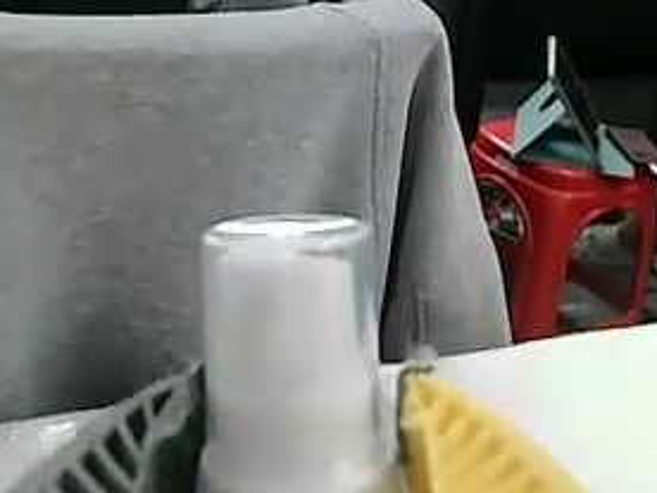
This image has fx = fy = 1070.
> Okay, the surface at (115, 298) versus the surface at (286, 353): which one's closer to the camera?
the surface at (286, 353)
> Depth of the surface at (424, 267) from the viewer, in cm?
64 cm
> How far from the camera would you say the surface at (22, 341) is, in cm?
53 cm
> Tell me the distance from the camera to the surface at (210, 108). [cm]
52 cm
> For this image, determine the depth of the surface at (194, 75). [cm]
51 cm
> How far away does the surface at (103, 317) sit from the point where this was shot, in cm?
55 cm
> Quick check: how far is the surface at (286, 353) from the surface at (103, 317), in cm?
45 cm
